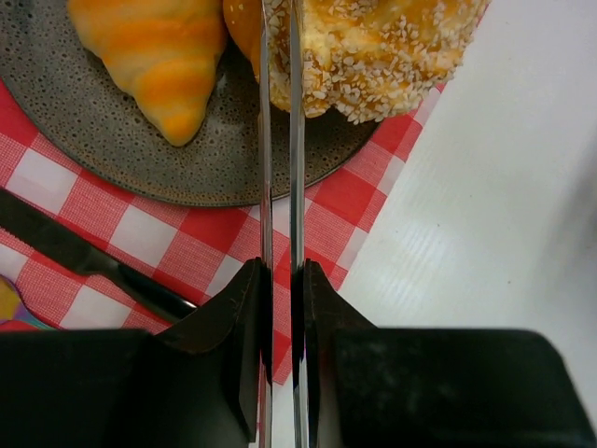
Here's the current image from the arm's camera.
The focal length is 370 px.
Question: depth from camera for the surface at (x=17, y=20)
(Unit: cm) Just the number.
Answer: 19.8

Question: depth from camera for the surface at (x=118, y=359)
(Unit: cm) Just the number.
Answer: 3.4

Question: depth from camera for the surface at (x=470, y=305)
(Unit: cm) Just the number.
Answer: 27.4

